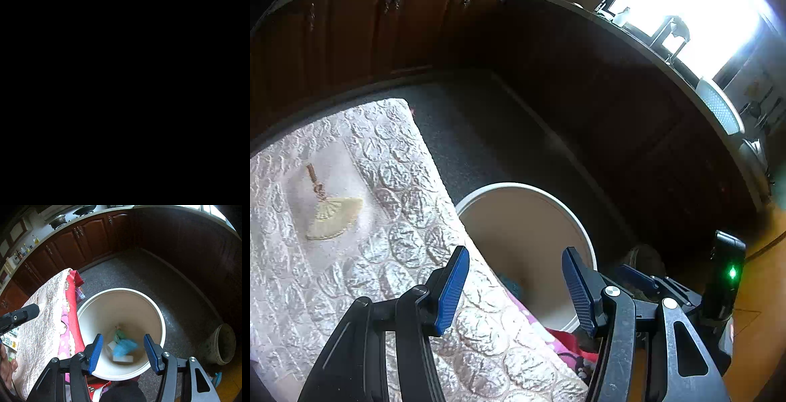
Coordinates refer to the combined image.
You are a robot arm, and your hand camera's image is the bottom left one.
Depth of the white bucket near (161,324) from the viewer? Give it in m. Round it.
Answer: roughly 0.24 m
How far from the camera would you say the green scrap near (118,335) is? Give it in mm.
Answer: roughly 445 mm
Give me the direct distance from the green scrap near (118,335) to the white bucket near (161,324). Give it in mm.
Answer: roughly 254 mm
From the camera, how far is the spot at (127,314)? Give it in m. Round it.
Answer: roughly 0.40 m
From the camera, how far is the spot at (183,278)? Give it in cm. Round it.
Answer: roughly 84 cm
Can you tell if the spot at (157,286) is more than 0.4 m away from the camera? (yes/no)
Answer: yes
